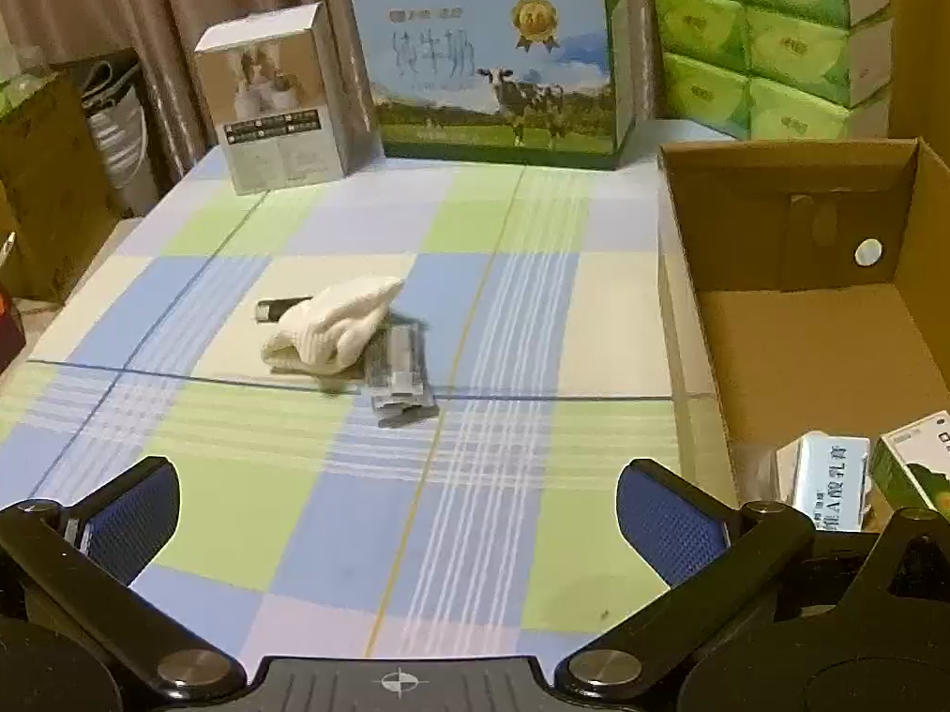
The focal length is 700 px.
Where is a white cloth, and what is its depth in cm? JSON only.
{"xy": [319, 336], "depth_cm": 50.6}
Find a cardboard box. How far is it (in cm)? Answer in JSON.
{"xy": [486, 56], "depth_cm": 69.3}
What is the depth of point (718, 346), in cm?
47.5
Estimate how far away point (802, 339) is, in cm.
46.1
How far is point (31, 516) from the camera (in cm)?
8.2
